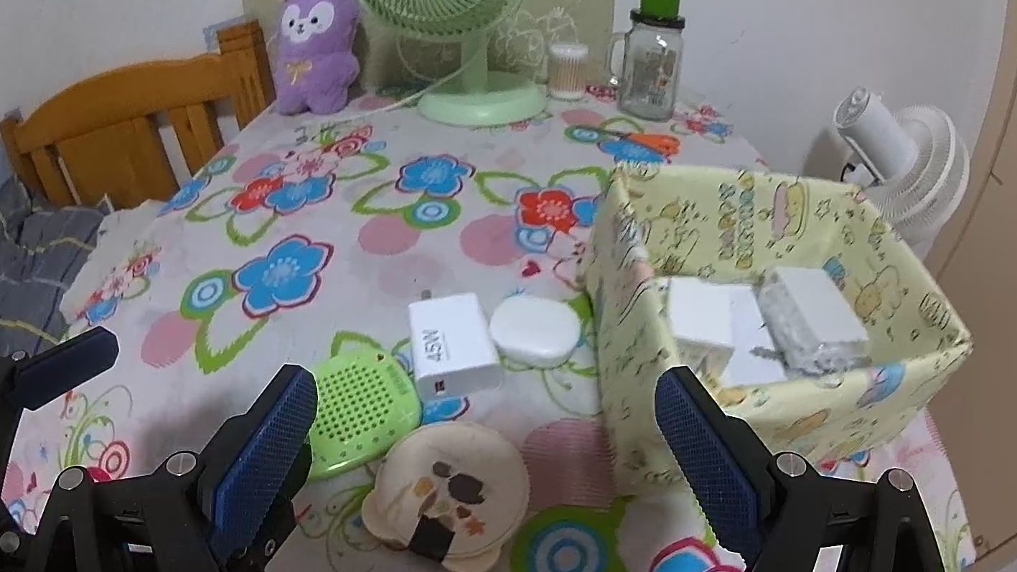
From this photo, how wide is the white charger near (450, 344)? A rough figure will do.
4 centimetres

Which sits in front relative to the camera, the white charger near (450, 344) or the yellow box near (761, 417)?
the yellow box

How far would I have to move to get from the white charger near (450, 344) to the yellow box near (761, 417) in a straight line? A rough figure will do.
16 centimetres

